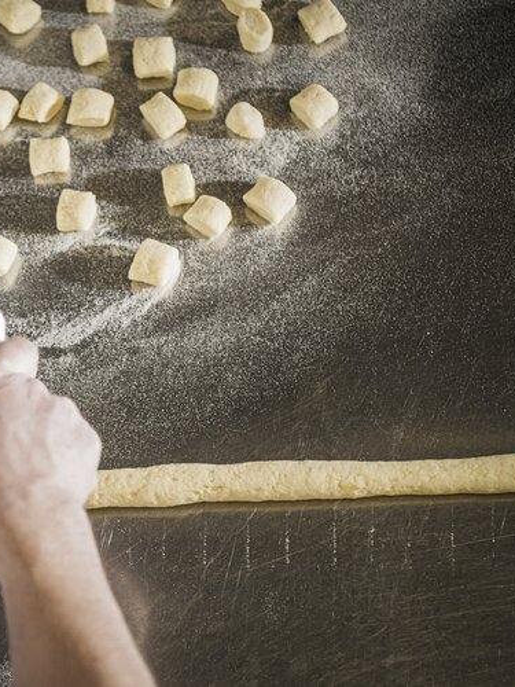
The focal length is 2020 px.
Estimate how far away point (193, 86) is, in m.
1.284
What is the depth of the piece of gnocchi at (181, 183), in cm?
125.5
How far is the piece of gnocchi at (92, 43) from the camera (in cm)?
130.8
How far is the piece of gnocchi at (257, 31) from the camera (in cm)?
129.5
